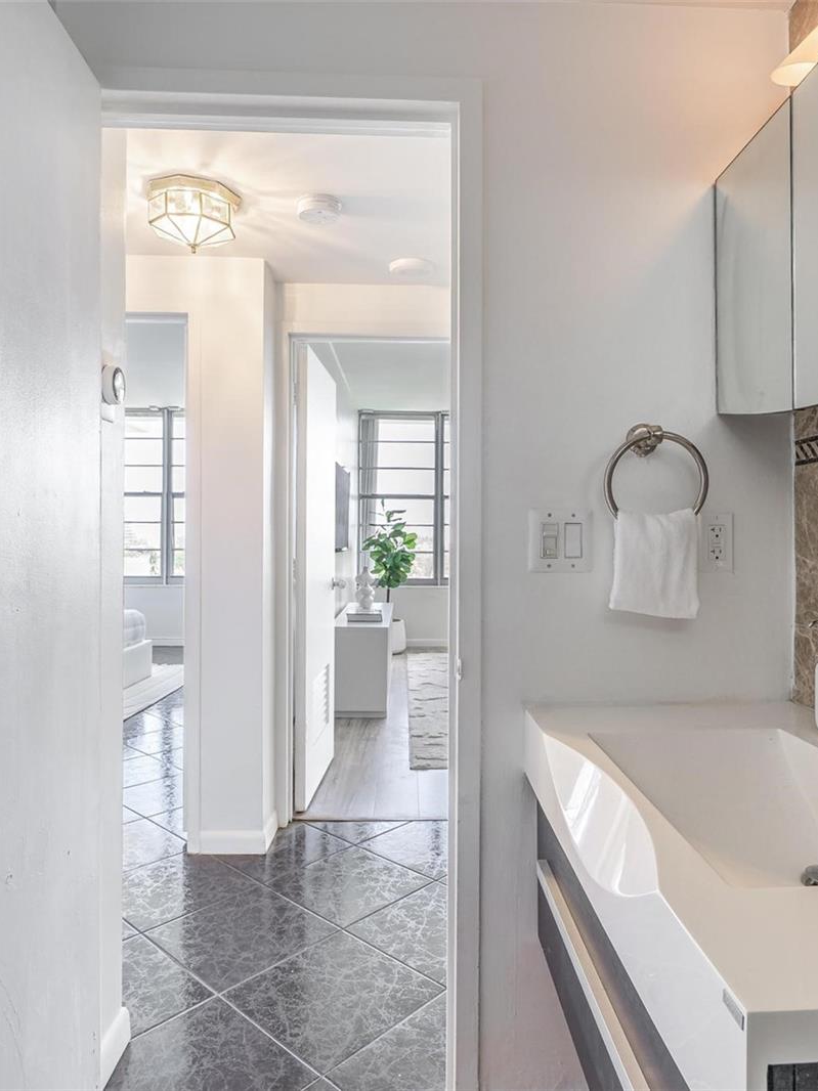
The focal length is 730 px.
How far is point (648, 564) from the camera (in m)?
1.310
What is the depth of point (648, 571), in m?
1.310
